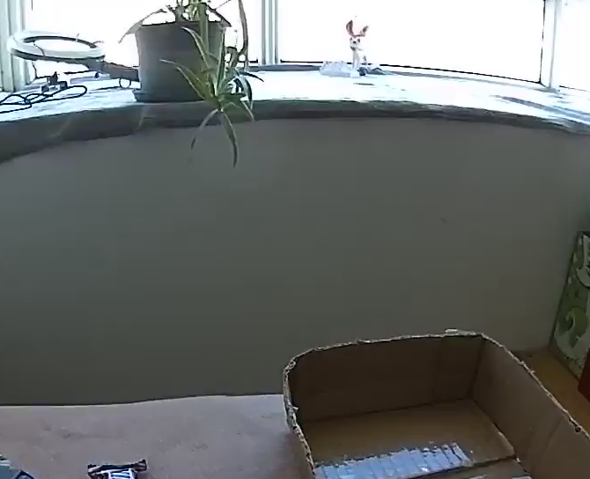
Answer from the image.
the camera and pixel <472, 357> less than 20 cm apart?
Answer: no
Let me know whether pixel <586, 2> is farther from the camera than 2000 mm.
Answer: no
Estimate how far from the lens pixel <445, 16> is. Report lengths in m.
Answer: 1.474 m
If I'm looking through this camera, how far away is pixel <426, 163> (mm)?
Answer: 802 mm
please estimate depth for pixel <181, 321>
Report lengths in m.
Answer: 0.825 m
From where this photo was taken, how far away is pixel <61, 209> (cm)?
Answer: 73.6 cm
